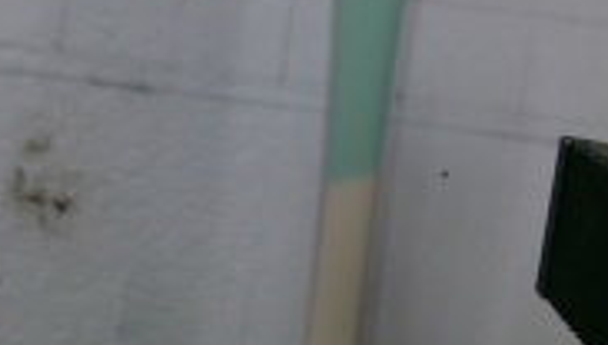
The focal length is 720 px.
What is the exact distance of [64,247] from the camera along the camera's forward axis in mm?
148

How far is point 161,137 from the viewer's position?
14.8cm

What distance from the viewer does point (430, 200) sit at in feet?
0.498

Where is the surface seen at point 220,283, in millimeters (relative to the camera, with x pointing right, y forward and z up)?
(-18, 150, -23)

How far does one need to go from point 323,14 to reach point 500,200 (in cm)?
5.2

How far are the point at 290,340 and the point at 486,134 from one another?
0.189 ft

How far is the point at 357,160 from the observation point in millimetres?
150

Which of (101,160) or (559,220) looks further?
(101,160)

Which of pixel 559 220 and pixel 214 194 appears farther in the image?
pixel 214 194

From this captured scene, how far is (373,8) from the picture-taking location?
0.490 ft

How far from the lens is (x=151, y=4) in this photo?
0.483 feet

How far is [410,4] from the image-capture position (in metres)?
0.150

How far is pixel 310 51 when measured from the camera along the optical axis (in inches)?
5.88

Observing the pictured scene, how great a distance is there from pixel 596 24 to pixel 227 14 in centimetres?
7.4

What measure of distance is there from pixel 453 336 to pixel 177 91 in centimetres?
7.5

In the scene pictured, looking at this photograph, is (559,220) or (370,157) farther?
(370,157)

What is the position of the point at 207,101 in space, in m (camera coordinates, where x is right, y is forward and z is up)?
(-0.020, 0.149, 0.015)

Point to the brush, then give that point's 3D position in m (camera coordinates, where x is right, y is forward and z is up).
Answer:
(357, 91), at (0.010, 0.150, 0.017)
